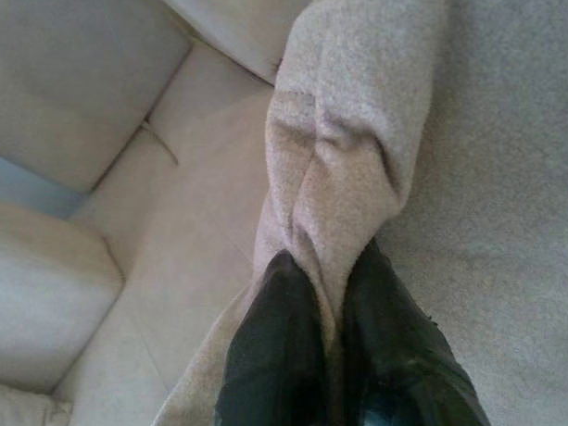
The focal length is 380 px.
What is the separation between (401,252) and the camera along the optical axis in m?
0.093

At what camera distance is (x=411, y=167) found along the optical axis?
76 mm

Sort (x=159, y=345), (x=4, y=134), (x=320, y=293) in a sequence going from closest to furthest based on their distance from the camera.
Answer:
(x=320, y=293), (x=159, y=345), (x=4, y=134)

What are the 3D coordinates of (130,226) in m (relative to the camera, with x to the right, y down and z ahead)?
(-0.380, 0.033, 0.924)

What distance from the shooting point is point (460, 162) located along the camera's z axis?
84 mm

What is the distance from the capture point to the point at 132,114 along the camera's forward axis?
972 millimetres

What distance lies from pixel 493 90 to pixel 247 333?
0.070m

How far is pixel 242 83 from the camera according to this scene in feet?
2.716

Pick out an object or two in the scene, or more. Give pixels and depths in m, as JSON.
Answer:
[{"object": "beige pillow cloth", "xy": [347, 157], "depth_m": 0.074}]

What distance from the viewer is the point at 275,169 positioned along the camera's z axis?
0.086m

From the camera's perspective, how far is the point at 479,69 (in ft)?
0.252

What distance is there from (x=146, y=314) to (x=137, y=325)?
3.6 centimetres

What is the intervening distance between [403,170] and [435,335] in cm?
3.1

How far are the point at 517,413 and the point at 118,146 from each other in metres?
1.057

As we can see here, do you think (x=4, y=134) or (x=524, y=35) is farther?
(x=4, y=134)

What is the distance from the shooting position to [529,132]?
3.11 inches

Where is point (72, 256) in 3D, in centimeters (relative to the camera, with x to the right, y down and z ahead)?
(-47.9, 9.8, 84.4)

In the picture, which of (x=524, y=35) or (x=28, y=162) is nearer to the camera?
(x=524, y=35)
